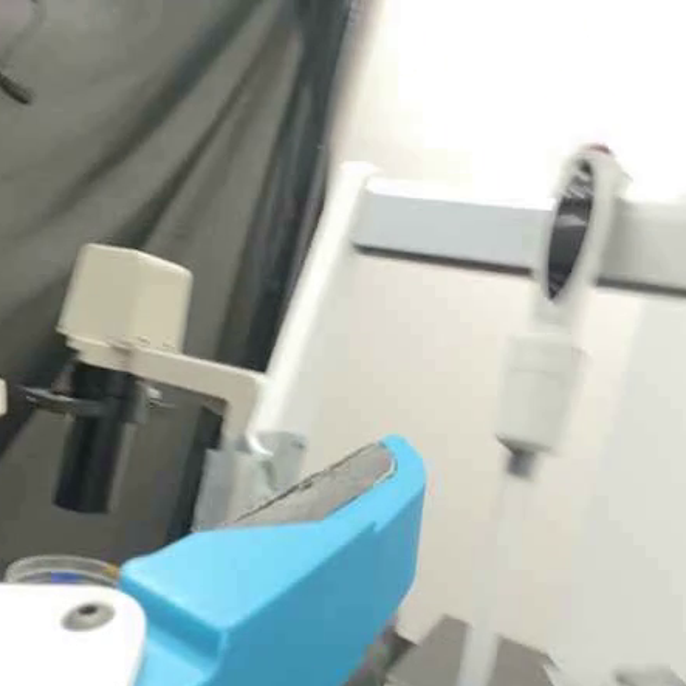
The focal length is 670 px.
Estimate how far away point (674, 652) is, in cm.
41.7
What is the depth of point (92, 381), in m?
0.508
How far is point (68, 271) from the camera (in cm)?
100.4
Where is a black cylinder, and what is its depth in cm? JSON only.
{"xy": [93, 442], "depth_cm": 51.4}
